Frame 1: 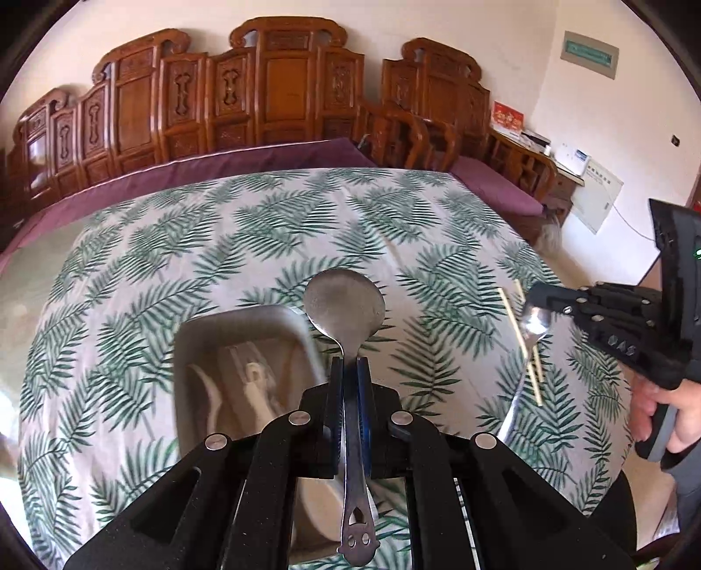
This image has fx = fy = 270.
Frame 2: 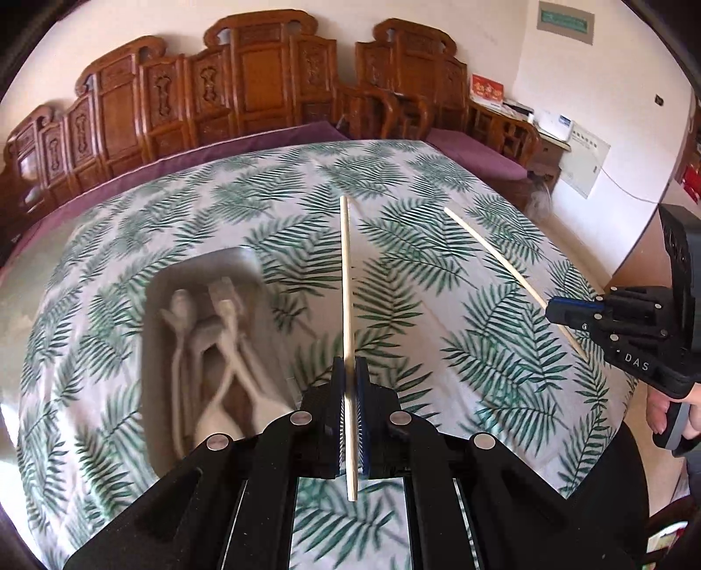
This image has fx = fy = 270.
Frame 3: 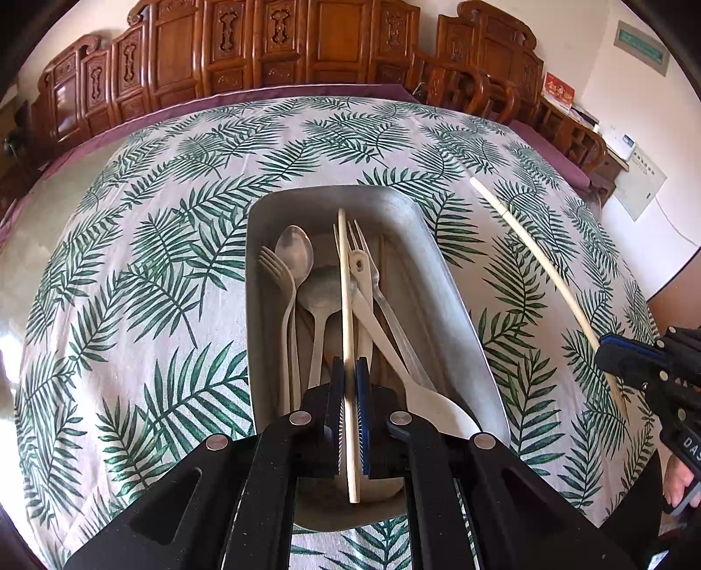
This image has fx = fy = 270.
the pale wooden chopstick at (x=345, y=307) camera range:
15.2 centimetres
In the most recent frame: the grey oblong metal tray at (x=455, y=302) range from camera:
15.4 centimetres
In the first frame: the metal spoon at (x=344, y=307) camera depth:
14.4 centimetres
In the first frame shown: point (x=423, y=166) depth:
74.4 centimetres
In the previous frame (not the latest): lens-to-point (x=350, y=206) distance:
40.4 centimetres
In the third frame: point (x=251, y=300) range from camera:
14.4 centimetres
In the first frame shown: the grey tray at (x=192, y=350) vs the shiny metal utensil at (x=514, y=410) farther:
The shiny metal utensil
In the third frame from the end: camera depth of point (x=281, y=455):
6.2 centimetres
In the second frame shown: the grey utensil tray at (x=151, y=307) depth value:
20.7 centimetres
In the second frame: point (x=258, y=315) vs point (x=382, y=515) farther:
Point (x=258, y=315)
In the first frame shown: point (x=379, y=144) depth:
90.5 centimetres
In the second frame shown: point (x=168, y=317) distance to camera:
22.6 centimetres
